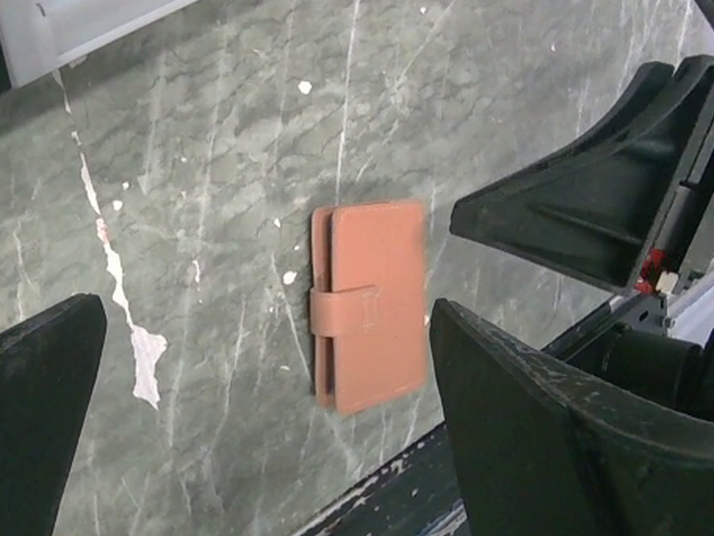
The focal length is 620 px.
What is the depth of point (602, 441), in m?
0.07
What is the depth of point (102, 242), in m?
0.25
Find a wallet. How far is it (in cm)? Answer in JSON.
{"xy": [370, 304], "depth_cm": 30.9}
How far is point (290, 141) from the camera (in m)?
0.30
